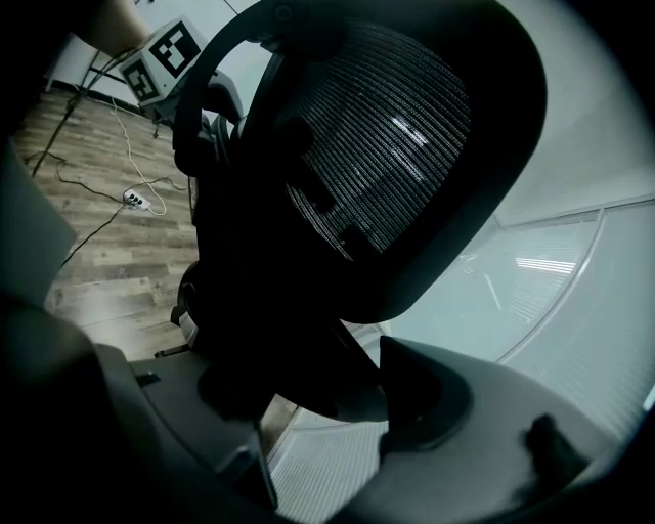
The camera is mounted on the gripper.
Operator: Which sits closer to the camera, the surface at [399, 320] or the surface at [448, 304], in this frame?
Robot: The surface at [448, 304].
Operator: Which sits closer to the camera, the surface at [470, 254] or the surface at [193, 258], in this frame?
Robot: The surface at [193, 258].
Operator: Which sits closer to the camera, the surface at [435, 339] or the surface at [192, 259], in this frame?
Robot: The surface at [435, 339].
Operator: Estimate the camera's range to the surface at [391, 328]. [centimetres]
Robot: 125.9 cm.
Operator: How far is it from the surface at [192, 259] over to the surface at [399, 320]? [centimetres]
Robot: 179.6 cm.
